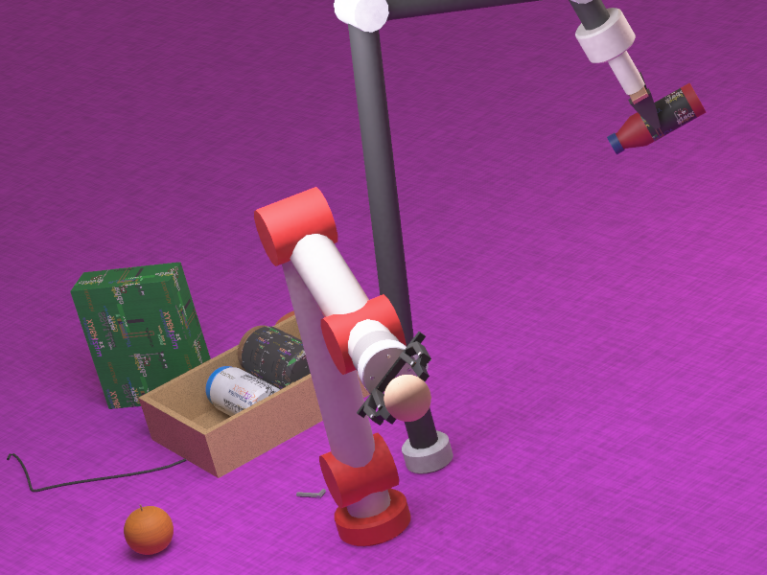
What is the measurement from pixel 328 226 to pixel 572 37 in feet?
5.89

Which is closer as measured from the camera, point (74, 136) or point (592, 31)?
point (592, 31)

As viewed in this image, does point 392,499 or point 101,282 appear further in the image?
point 101,282

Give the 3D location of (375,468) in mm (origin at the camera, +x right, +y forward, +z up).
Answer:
(-11, 3913, -245)

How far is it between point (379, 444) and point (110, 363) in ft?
2.26

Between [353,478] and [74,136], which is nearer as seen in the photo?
[353,478]

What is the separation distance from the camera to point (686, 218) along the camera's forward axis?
4.61 metres

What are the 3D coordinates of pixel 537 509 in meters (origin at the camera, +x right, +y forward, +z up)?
(0.210, 3.923, -0.302)

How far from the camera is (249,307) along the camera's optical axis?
4.71 m

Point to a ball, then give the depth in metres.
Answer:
[407,398], 3.472 metres

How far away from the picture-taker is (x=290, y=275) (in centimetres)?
375.6

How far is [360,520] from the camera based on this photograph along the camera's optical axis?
155.21 inches

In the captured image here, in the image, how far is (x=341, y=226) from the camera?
16.106ft

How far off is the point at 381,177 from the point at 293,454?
1.708 ft

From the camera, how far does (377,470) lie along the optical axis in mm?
3914

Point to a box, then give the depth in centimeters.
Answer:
(139,329), 442.1 centimeters

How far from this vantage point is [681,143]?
4.87 m

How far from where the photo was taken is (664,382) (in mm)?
4150

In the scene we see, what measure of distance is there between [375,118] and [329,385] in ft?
1.21
